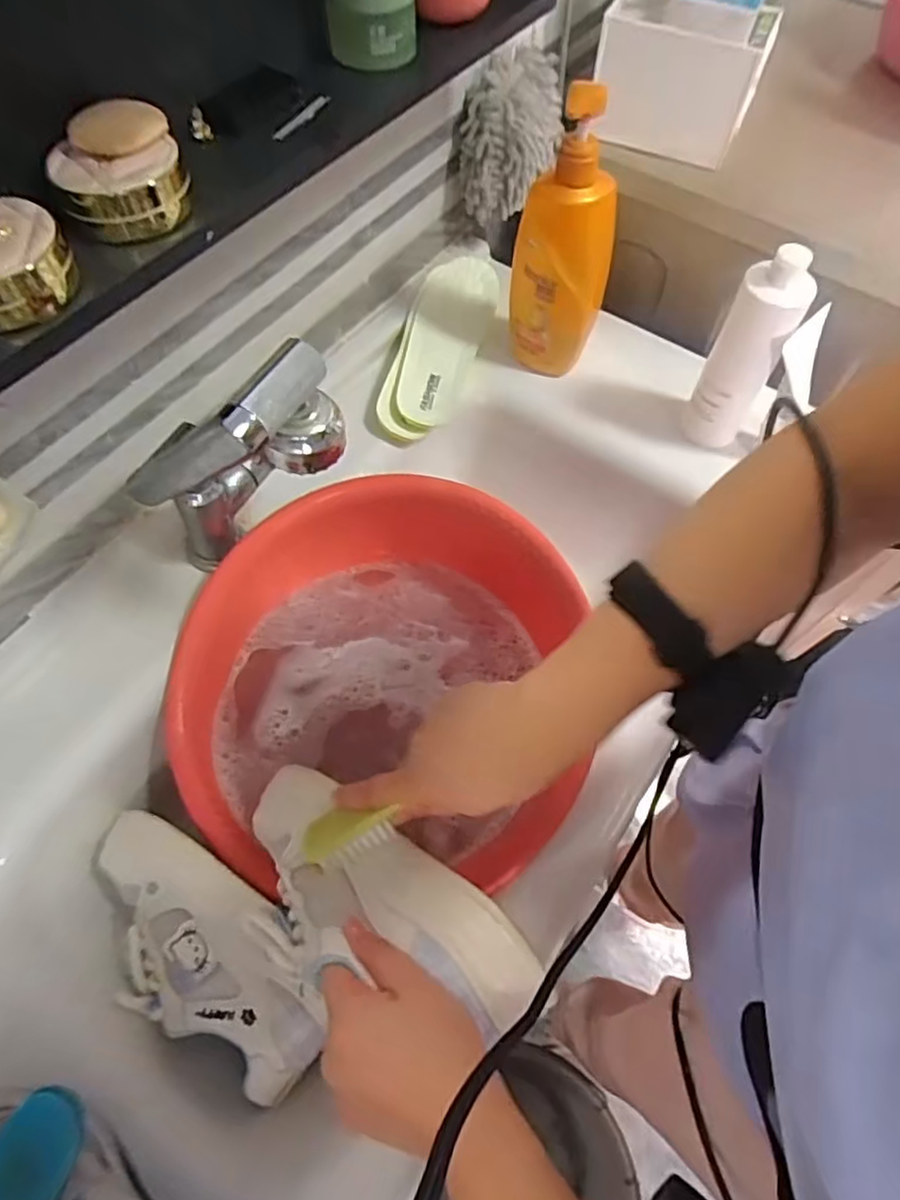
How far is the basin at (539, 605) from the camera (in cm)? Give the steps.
Opposite edges: (168, 761), (591, 761)
Real size ~ 35.6 cm
Size in pixels = 591 - 168 = 423 px
Focal length ~ 660 px
Depth = focal length * real size / size in pixels = 660 * 35.6 / 423 = 55.5 cm
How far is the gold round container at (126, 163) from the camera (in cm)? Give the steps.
Opposite edges: (117, 98), (117, 246)
Real size ~ 8.5 cm
Size in pixels = 246 - 98 = 148 px
Depth = focal length * real size / size in pixels = 660 * 8.5 / 148 = 37.9 cm
